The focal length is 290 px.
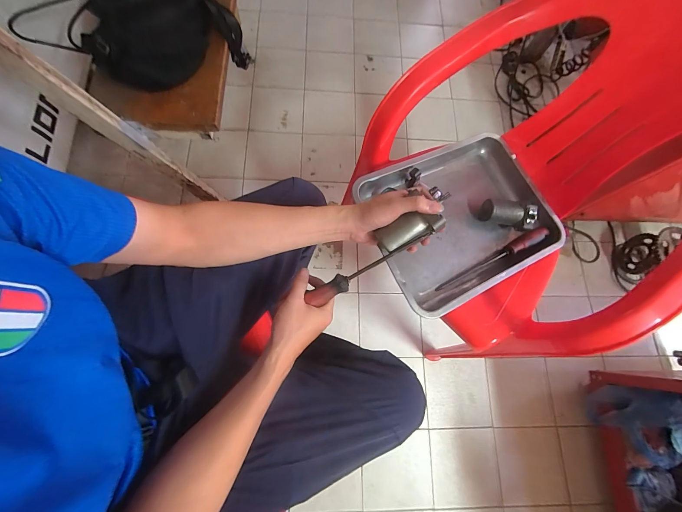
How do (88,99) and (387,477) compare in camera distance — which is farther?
(387,477)

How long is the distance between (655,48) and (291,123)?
92.9cm

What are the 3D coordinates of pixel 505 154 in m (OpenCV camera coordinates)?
(0.374, -0.231, 0.664)

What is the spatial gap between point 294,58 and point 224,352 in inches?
45.60

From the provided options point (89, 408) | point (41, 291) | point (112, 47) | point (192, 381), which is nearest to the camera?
point (41, 291)

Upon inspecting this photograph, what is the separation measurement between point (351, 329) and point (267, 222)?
1.899 feet

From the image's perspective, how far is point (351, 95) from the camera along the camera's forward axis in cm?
112.3

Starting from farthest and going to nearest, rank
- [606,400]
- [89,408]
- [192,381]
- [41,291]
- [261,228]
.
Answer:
1. [606,400]
2. [261,228]
3. [192,381]
4. [89,408]
5. [41,291]

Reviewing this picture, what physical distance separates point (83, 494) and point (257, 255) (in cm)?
28.3

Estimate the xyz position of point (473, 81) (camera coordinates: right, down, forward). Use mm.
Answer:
(528, -696, 1168)

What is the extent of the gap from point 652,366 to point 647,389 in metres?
0.296

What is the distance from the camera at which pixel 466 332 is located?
545mm

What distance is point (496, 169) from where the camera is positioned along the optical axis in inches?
26.86

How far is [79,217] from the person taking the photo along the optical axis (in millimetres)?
260

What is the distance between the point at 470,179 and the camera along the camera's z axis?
67.8 cm

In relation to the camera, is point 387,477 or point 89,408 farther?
point 387,477

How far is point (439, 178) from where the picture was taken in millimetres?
641

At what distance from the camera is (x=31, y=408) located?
0.236 meters

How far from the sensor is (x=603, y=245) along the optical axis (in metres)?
1.014

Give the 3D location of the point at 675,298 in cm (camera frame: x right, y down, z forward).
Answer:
(46.2, 5.9, 40.4)

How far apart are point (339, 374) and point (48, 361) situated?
1.088ft

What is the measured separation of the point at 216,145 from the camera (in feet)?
3.367

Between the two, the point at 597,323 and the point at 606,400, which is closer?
the point at 597,323
